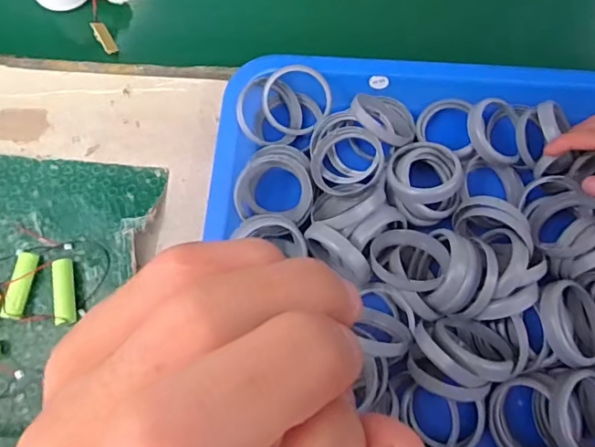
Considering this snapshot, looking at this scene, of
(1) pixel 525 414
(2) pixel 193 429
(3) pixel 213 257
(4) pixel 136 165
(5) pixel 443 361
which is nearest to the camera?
(2) pixel 193 429

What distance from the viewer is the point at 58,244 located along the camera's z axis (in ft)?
1.483

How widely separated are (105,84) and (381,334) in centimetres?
33.2

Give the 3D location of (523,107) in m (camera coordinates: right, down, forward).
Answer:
(0.197, -0.102, 0.423)

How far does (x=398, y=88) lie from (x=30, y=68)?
343 mm

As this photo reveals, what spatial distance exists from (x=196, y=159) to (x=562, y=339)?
1.054 ft

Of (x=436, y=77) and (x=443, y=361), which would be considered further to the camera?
(x=436, y=77)

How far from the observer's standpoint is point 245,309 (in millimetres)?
94

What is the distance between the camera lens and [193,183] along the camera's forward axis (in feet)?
1.501

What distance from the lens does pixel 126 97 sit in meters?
0.482

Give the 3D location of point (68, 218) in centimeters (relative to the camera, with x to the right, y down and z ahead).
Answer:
(-18.7, -0.8, 45.9)

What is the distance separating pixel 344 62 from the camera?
17.00 inches

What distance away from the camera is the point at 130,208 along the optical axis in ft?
1.490

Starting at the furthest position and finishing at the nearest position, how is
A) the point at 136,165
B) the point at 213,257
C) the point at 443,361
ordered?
the point at 136,165
the point at 443,361
the point at 213,257

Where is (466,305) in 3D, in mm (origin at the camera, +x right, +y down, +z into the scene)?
(120, 56, 363)

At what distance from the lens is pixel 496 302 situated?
1.184ft

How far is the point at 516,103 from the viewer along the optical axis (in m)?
0.425

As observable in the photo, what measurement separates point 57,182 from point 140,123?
8.3cm

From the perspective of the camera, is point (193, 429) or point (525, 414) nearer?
point (193, 429)

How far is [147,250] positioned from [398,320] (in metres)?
0.207

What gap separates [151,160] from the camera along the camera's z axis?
1.520 feet

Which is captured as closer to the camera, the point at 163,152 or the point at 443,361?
the point at 443,361

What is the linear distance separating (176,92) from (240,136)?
0.095 metres
